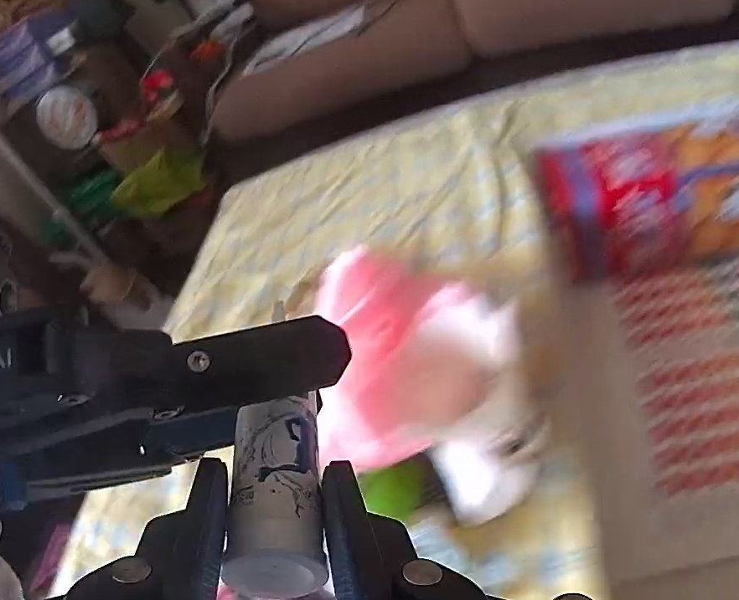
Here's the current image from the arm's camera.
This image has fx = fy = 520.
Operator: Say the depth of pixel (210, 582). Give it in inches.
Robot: 3.1
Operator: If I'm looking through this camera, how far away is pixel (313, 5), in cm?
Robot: 137.8
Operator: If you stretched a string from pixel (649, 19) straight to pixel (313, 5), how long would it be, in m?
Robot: 0.971
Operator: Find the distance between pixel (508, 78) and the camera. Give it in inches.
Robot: 37.8
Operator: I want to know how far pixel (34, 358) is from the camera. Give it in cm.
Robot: 7.4
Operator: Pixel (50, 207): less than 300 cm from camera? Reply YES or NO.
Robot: YES
